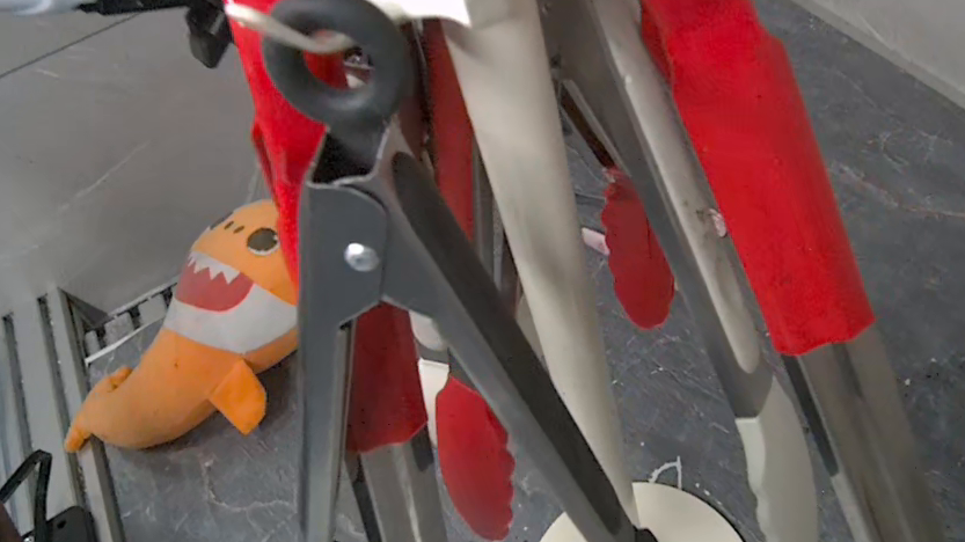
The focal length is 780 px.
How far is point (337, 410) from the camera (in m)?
0.178
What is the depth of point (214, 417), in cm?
56.8
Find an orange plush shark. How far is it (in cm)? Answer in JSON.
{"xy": [229, 317], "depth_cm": 52.5}
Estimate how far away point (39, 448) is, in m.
0.572
